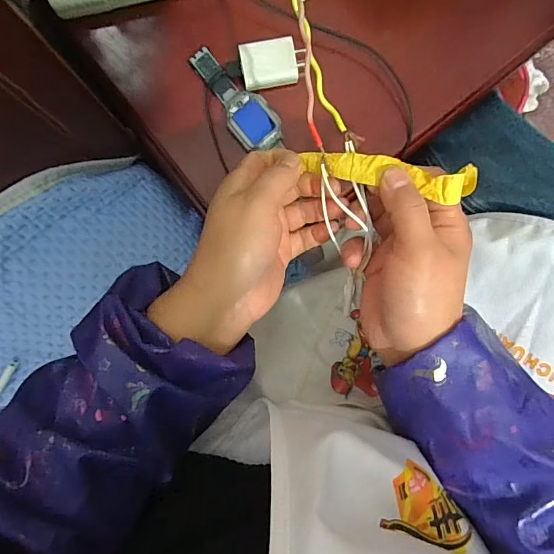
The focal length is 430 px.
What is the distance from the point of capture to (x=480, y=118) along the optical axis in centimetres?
47.5

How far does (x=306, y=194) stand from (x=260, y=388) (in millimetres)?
159

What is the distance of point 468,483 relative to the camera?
246 millimetres

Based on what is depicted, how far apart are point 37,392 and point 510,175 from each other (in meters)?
0.424

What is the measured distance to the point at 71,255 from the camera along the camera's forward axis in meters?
0.414

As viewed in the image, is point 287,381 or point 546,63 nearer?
point 287,381

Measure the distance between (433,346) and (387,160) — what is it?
0.368ft

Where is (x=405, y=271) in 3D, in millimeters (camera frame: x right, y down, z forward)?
(72, -3, 237)

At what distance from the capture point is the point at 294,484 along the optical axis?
0.184 meters

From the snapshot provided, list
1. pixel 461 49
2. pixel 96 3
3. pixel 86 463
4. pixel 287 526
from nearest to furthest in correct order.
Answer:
pixel 287 526, pixel 86 463, pixel 96 3, pixel 461 49

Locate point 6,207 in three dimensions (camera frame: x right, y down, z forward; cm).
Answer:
(-23.8, -6.1, 37.5)

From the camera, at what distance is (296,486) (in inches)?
7.19

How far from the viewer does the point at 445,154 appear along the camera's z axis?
486 mm

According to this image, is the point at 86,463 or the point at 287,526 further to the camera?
the point at 86,463

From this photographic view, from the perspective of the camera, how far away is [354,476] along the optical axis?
0.215 metres

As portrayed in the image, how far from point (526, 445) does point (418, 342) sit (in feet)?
0.251

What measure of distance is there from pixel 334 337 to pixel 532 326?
15.8cm

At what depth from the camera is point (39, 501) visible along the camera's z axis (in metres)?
0.223

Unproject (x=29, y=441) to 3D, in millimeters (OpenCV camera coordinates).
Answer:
(-132, 88, 228)

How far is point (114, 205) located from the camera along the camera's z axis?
1.427 feet

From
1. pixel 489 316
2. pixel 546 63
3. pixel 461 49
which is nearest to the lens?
pixel 489 316

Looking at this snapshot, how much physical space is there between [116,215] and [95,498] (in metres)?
0.278
